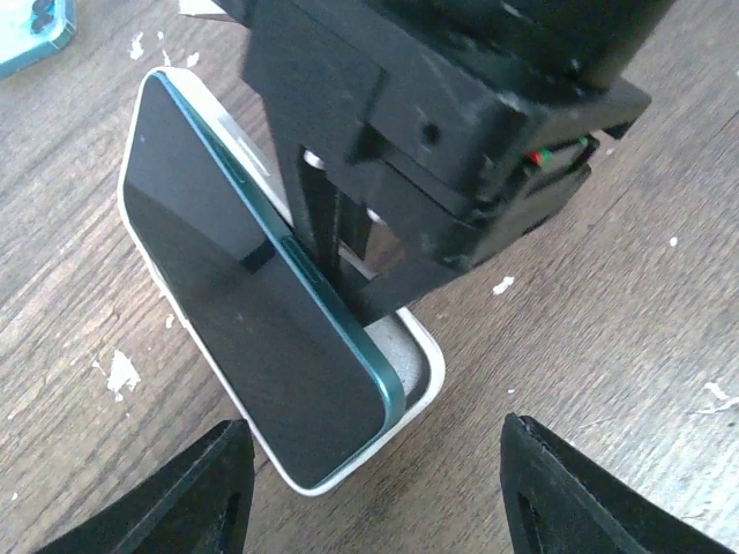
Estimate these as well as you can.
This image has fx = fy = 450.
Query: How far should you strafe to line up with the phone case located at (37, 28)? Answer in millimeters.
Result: 214 millimeters left to line up with the phone case located at (37, 28).
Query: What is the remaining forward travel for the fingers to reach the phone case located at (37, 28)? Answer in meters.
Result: The phone case located at (37, 28) is 0.253 meters ahead.
